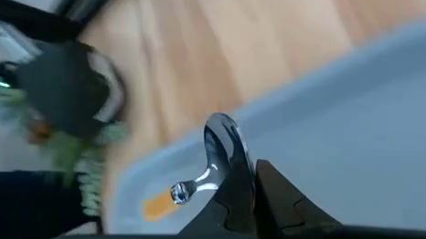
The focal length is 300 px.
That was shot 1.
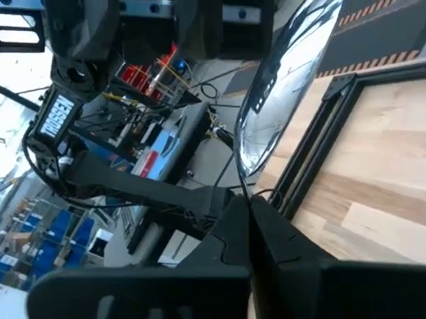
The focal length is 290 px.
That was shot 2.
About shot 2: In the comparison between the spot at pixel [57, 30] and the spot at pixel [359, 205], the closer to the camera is the spot at pixel [57, 30].
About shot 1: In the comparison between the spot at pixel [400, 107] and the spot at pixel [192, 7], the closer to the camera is the spot at pixel [400, 107].
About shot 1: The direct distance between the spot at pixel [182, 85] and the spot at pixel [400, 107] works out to 16.7 centimetres.
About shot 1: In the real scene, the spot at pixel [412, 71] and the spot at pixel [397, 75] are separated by 0.7 centimetres, point to point.
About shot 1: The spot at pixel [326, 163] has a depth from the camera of 17.4 centimetres.
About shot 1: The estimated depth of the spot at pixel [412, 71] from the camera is 14.8 centimetres.
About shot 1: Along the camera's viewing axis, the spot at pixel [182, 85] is 26.1 centimetres out.
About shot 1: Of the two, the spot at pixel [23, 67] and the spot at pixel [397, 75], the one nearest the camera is the spot at pixel [397, 75].
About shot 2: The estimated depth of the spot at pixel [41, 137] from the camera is 38.4 centimetres.
